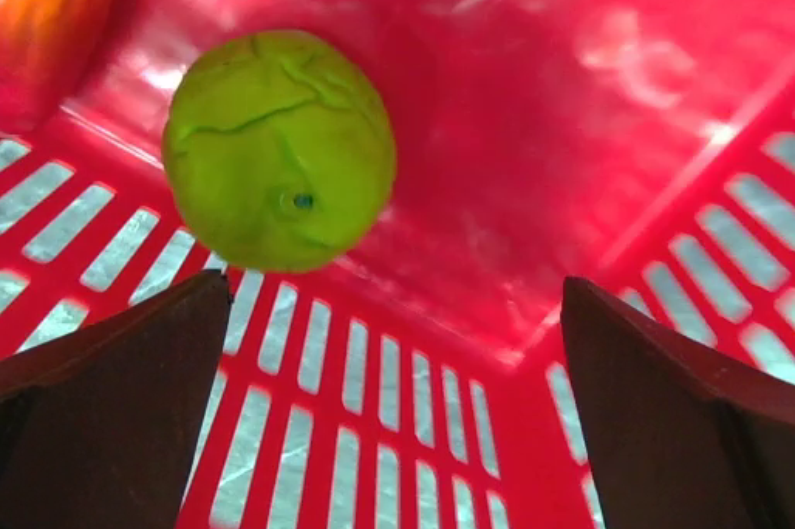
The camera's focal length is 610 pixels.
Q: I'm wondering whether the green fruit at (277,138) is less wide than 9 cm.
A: yes
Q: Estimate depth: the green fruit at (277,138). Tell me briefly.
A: Depth: 15.3 cm.
